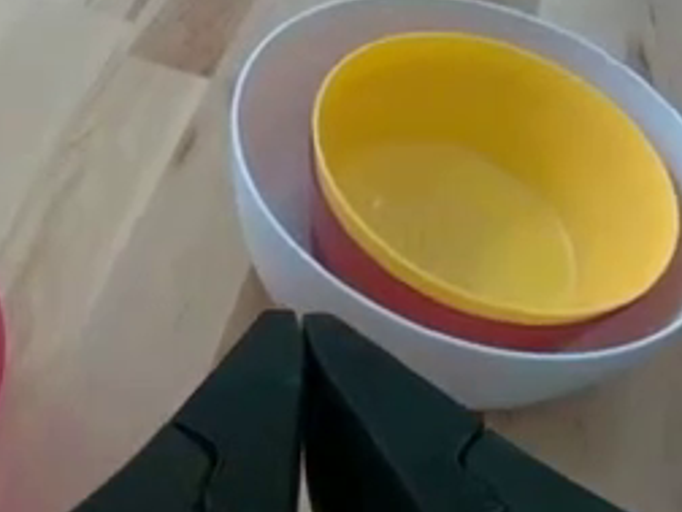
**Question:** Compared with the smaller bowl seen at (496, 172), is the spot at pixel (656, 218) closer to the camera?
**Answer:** yep

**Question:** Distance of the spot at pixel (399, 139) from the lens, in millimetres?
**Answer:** ~346 millimetres

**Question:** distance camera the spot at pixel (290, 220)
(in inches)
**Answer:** ~12 inches

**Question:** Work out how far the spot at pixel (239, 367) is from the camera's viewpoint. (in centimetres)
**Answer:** ~9 centimetres

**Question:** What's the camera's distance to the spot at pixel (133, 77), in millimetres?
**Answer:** ~372 millimetres

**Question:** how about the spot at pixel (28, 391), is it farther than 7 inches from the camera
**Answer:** yep

